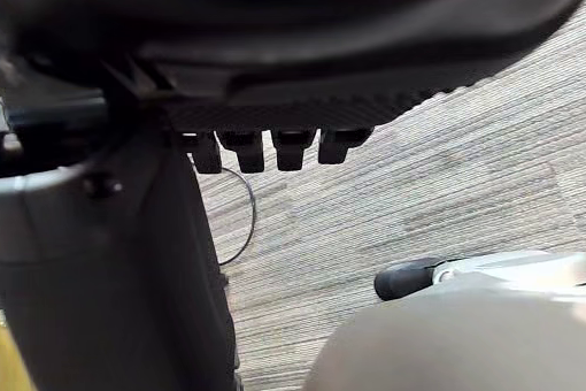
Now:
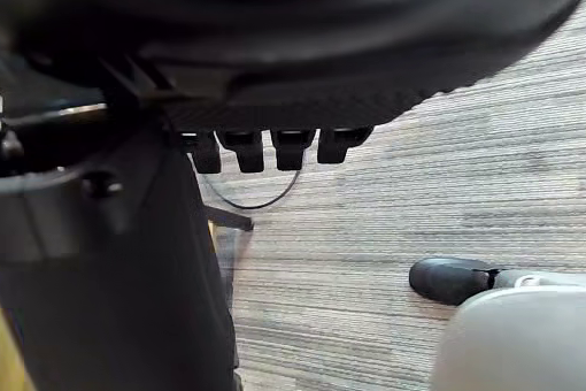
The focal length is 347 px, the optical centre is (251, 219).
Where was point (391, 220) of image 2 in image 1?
[345, 241]
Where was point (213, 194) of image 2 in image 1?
hidden
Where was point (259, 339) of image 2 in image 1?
[261, 389]
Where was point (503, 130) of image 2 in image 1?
[411, 141]
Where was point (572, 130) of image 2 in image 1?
[467, 125]
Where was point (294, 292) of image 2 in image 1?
[282, 332]
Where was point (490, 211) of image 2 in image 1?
[423, 211]
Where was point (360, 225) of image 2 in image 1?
[320, 254]
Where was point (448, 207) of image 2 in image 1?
[389, 217]
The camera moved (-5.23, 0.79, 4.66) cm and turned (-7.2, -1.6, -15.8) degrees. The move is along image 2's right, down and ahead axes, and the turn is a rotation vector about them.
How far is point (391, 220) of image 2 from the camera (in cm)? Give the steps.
Same point in image 1: (345, 241)
Lens distortion: small
Without the rotation = (345, 241) rotated by (7.2, 1.6, 15.8) degrees = (351, 224)
Shift in x = 351 − 391 = -40 px
Pixels from centre = 351 − 251 = 100 px
Depth = (focal length × move right − pixels from centre × move ahead) ÷ shift = (347 × (-5.23) − 100 × 4.66) ÷ (-40) = (-1814.81 − 466) ÷ (-40) = -2280.81 ÷ (-40) = 57.0 cm
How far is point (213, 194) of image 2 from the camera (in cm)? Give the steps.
Same point in image 1: hidden, so can't triangulate
Depth ≈ 75.7 cm
